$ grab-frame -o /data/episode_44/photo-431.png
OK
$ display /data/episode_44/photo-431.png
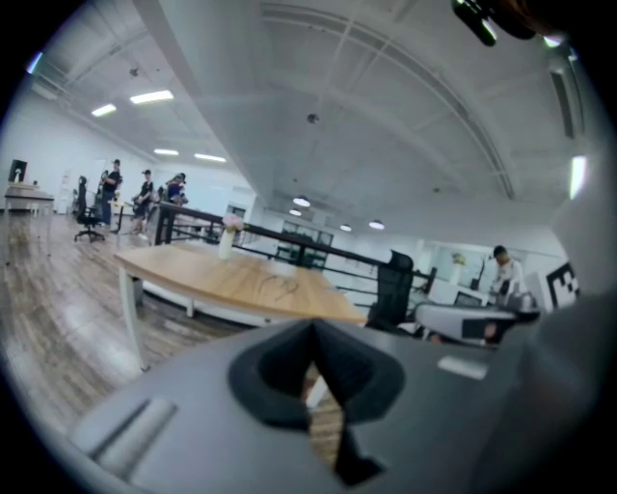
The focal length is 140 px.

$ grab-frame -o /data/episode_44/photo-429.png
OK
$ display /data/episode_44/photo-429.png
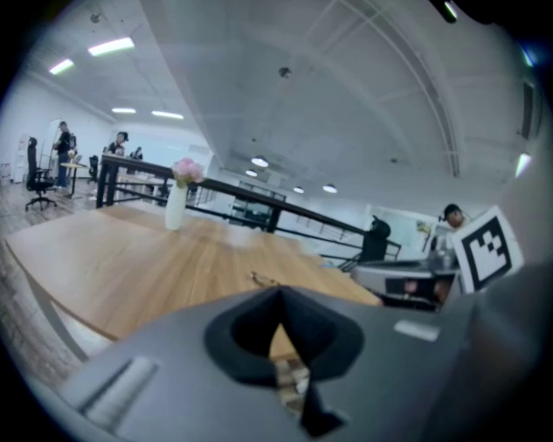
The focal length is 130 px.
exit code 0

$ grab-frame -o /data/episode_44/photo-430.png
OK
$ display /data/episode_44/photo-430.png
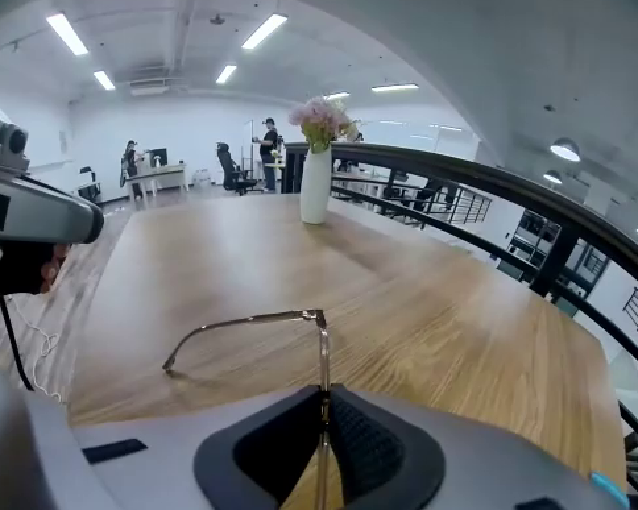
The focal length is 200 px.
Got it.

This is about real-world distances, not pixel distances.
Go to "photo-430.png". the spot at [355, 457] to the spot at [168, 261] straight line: 0.38m
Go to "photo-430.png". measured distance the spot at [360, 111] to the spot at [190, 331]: 6.31m
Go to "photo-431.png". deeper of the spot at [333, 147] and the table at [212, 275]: the spot at [333, 147]
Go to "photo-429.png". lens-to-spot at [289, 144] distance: 4.26m
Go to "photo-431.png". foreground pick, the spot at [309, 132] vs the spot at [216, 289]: the spot at [216, 289]
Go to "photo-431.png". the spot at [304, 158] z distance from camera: 3.85m
